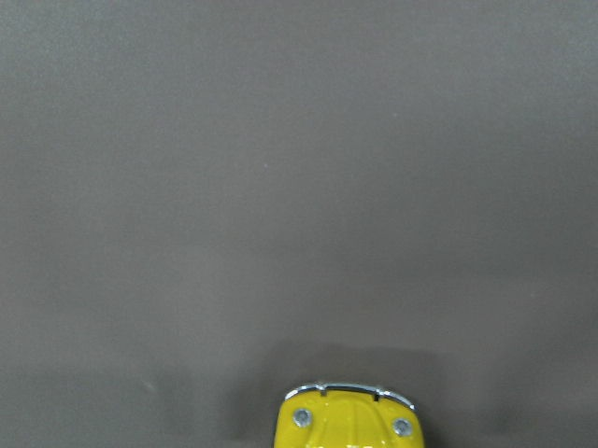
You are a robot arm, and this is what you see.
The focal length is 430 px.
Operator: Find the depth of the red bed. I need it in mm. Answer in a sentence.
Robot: I can't answer that: there isn't a red bed in the photo.
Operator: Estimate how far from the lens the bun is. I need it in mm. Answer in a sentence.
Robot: I can't tell, because I don't see any bun.
Operator: I need the actual distance from the point at (448, 214) to the car at (348, 423), not the on-screen one. I need it in mm. Tell me briefly.
Robot: 81 mm
